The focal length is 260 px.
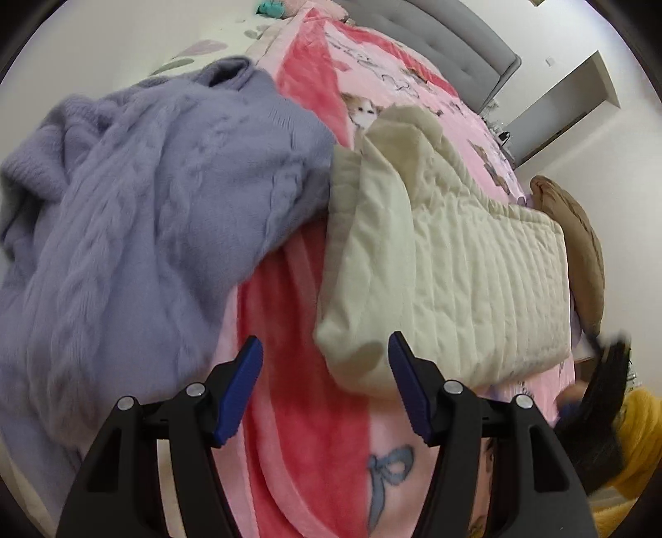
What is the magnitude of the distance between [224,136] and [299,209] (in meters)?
0.084

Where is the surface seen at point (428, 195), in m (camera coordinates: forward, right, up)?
(0.198, 0.086, 0.071)

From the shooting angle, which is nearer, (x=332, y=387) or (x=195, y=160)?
(x=195, y=160)

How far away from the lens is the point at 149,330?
100 millimetres

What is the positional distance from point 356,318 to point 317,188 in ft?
0.434

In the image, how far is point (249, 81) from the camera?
21.1cm

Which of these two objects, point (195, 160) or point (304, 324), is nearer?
point (195, 160)

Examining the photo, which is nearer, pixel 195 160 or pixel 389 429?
pixel 195 160

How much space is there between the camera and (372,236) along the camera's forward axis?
13.6 centimetres

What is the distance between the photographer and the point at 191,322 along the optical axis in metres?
0.126

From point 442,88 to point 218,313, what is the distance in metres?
1.496

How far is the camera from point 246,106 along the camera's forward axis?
6.74 inches

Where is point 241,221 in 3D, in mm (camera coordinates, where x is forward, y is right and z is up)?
(146, -52, 34)

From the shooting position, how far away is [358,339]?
0.120 meters

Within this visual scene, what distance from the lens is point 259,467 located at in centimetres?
12.8

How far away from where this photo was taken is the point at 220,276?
0.448 ft

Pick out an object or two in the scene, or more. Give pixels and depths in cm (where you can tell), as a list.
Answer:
- yellow sleeve (637,438)
- folded cream quilted garment (447,272): 18.6 cm
- grey upholstered headboard (451,46)
- crumpled lavender cable-knit sweater (136,214)
- brown cushion (579,248)
- pink cartoon blanket (314,434): 16.4 cm

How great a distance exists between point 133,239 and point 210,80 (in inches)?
9.58
